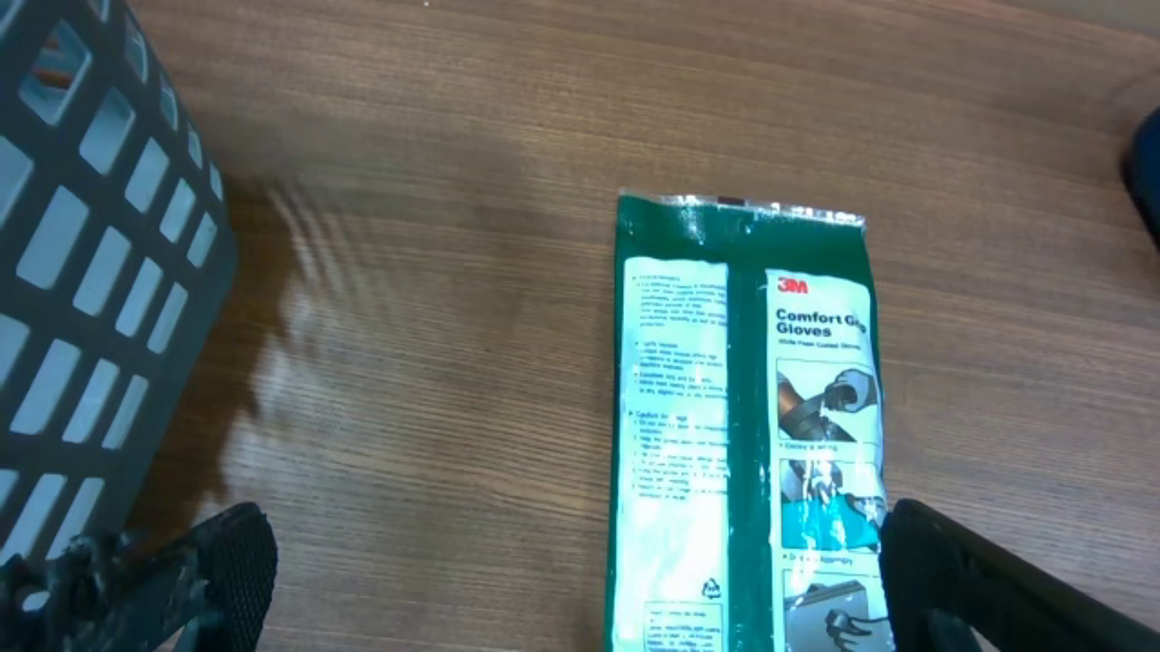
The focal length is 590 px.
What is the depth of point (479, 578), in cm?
25.0
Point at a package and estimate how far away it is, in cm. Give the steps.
Position in the image: (747, 513)
Edge pixels: (615, 421), (881, 421)
Apparent size = 881 - 615 = 266 px
Physical size ~ 12.4 cm
Depth = focal length * physical size / apparent size = 590 * 12.4 / 266 = 27.5 cm
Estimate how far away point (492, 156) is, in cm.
31.8
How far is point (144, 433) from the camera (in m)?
0.23
